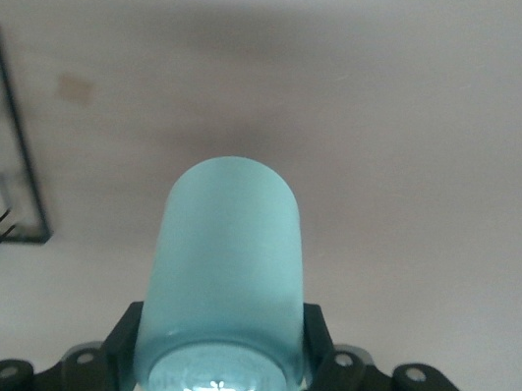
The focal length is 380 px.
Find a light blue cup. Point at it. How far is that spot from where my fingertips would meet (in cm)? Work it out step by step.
Where the fingertips would meet: pixel (228, 321), depth ~ 16.4 cm
Light blue cup: pixel (218, 354), depth ~ 11.0 cm
Ahead = object depth - fingertip depth = 11.0 - 16.4 = -5.4 cm
Right of the fingertips ~ 0.1 cm
Down from the fingertips ~ -1.0 cm
Distance = sqrt(ahead**2 + right**2 + down**2) = sqrt((-5.4)**2 + 0.1**2 + (-1.0)**2) = 5.5 cm
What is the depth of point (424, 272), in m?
0.44
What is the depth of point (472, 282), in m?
0.45
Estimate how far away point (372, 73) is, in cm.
32.8
